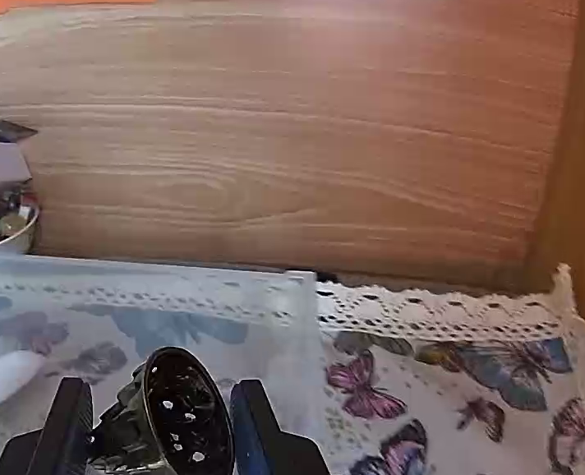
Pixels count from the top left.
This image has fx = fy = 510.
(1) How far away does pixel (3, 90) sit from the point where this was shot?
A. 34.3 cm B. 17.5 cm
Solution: A
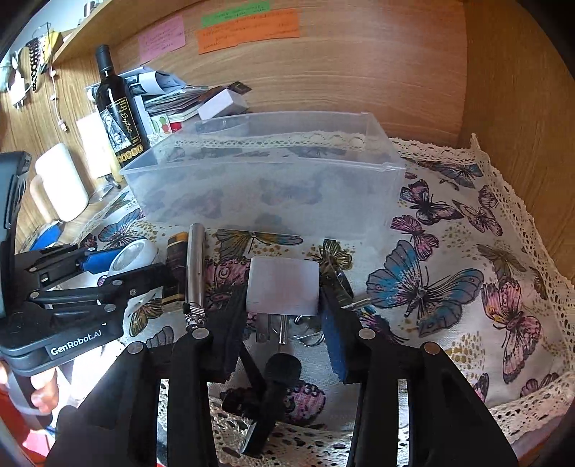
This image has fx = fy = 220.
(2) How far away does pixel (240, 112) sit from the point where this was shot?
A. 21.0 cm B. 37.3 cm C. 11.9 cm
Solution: B
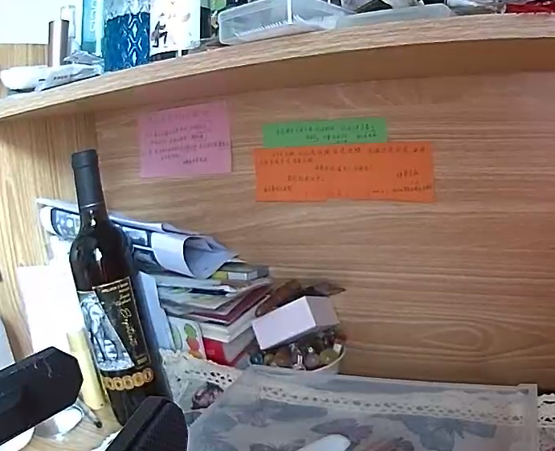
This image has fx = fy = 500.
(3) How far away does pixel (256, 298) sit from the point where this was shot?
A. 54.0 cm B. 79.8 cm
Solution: A
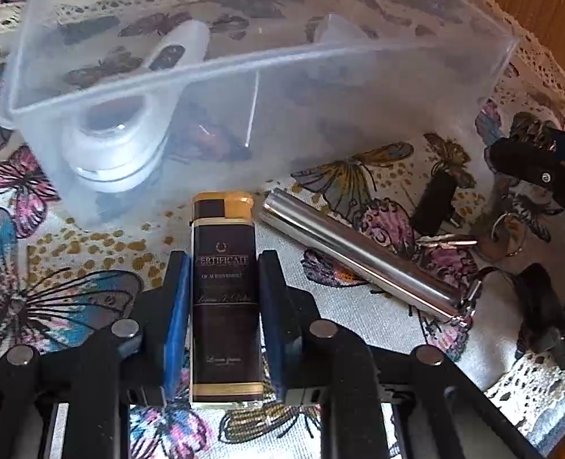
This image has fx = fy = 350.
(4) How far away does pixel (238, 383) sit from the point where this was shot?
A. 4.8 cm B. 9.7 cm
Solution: B
